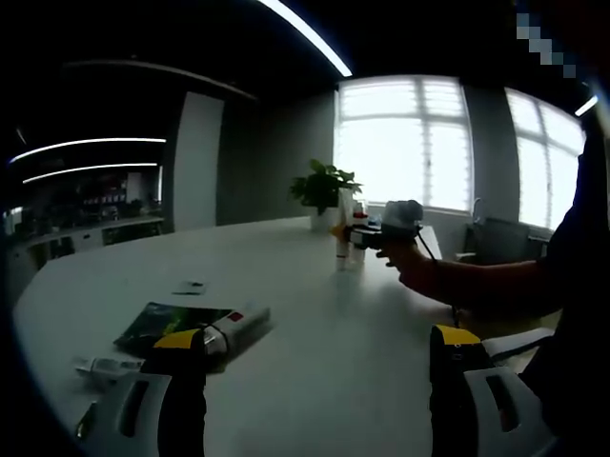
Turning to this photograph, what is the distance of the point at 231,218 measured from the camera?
345.3cm

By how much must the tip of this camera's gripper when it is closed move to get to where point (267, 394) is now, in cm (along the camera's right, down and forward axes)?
(-3.9, 8.7, 1.3)

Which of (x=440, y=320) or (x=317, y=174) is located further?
(x=317, y=174)

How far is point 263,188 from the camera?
3.049 metres

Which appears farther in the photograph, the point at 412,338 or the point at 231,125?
the point at 231,125

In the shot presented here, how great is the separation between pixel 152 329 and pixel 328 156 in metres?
2.582

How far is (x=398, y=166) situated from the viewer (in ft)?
6.897

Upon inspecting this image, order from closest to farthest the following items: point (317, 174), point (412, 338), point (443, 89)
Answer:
point (412, 338), point (317, 174), point (443, 89)

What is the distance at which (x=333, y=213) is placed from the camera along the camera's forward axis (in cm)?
99.2

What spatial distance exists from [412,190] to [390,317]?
2178 millimetres

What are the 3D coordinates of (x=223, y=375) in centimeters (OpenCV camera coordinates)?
(-8.9, 13.3, 15.1)

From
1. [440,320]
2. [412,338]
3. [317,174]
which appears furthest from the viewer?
[317,174]

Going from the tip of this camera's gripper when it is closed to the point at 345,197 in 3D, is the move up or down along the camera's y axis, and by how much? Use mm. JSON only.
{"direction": "up", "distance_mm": 144}

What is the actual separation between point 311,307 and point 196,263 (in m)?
0.351

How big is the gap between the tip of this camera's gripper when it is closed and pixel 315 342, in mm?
119

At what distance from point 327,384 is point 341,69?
264.3 centimetres

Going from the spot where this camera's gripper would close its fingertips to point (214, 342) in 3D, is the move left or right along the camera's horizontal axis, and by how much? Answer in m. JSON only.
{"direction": "left", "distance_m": 0.099}

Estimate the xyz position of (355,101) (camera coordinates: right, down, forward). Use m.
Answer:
(0.548, -1.839, 2.176)

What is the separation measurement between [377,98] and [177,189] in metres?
2.873

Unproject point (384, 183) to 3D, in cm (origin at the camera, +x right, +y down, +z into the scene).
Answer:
(82.6, -67.2, 222.2)

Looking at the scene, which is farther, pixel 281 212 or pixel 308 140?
pixel 281 212

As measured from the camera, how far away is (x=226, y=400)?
0.122m

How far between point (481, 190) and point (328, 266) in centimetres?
219.3

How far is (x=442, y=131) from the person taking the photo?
1746mm

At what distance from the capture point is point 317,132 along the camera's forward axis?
2461 millimetres

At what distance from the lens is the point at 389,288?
0.372 meters

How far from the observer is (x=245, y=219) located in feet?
10.949
